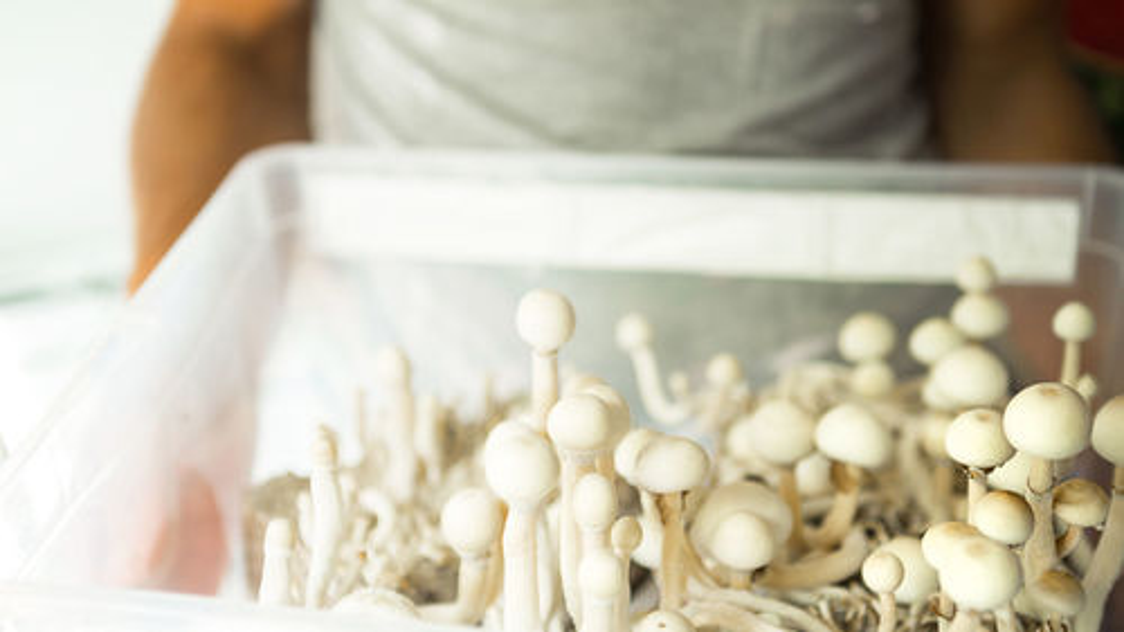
Q: Next: overall length of the mushroom at x=576, y=459. Report lengths in mm.
A: Approximately 73 mm
Q: Check whether the width of the rounded mushroom cap at x=740, y=502 is under 20 mm. Return a boolean.
A: False
Q: From the camera, how far is the mushroom at x=576, y=459 (mm)?
A: Approximately 581 mm
Q: Where along the depth axis is the tall mushroom at x=545, y=342, counting from the camera (mm)?
A: Approximately 603 mm
